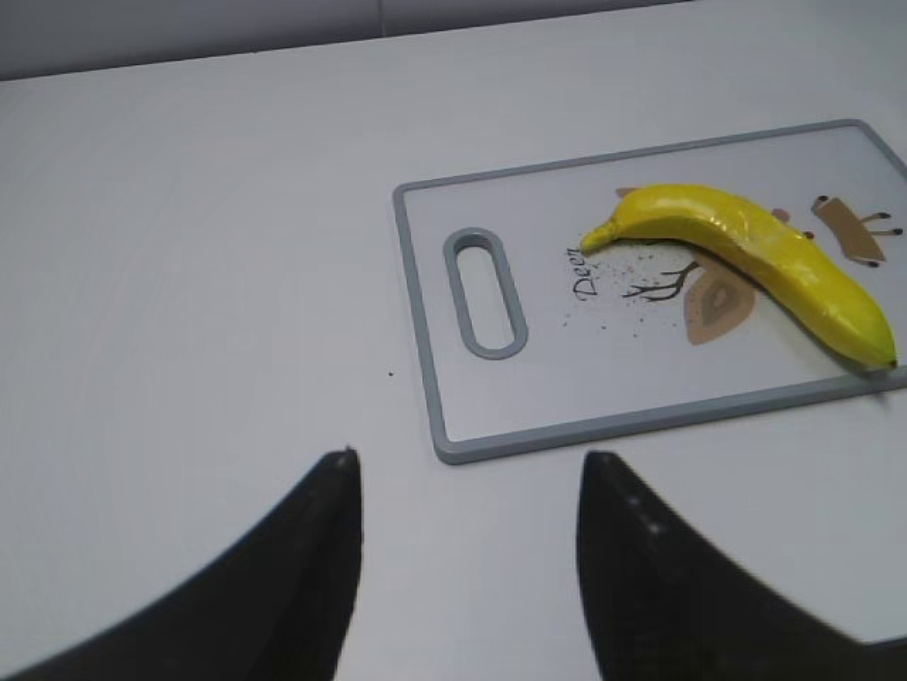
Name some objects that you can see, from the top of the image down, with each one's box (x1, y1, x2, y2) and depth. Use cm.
white cutting board: [395, 121, 907, 463]; 40.2 cm
yellow banana: [581, 184, 897, 367]; 40.4 cm

